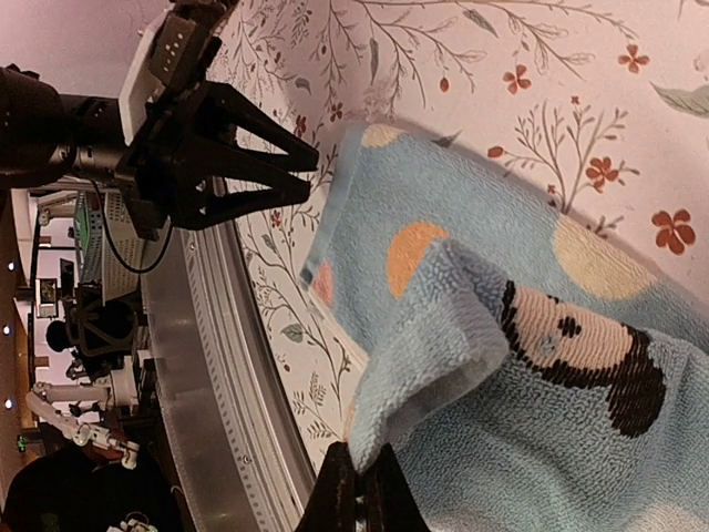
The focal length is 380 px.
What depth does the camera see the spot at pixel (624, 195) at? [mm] Its depth is about 114 millimetres.
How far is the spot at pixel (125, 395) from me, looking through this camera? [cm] It's 88.6 centimetres away.
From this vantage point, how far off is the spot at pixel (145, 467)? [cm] Its depth is about 86.9 centimetres.
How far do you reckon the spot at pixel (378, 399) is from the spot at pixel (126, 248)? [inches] Roughly 31.9 inches in a straight line.
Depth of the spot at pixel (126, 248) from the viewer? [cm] The spot at pixel (126, 248) sits about 72.2 centimetres away.
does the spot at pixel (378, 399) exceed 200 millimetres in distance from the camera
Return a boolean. False
